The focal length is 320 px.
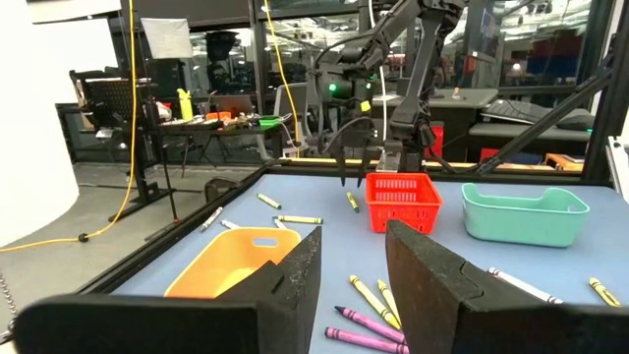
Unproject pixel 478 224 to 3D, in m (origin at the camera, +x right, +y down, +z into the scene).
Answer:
(0.234, 0.065, 0.461)

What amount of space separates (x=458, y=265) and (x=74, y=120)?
4.89 m

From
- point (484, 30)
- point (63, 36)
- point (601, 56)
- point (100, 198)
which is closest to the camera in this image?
point (484, 30)

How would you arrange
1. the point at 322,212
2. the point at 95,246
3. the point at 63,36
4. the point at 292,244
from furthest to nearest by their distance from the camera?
the point at 63,36, the point at 95,246, the point at 322,212, the point at 292,244

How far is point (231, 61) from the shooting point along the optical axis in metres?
3.61

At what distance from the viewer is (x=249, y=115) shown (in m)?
2.41

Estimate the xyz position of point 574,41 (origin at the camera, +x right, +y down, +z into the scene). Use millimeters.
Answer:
(2429, -1307, 2975)

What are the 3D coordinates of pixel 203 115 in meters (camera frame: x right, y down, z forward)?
(-0.877, -0.500, 2.457)

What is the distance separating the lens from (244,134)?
2.20 m

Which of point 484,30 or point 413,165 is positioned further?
point 484,30

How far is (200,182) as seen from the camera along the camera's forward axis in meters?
3.43

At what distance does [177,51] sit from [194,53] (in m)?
0.27

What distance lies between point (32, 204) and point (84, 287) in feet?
0.86

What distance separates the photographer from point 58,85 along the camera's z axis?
3.65 meters

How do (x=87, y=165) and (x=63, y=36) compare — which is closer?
(x=63, y=36)

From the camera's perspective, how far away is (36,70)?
6.98 inches

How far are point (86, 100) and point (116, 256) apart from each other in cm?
115.6

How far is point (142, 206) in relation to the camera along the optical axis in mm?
2900

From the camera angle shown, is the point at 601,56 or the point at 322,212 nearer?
the point at 322,212

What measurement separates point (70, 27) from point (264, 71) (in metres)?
2.21

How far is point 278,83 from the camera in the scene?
3.62 m

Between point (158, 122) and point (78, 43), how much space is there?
2.30m

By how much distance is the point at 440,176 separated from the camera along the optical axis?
712mm
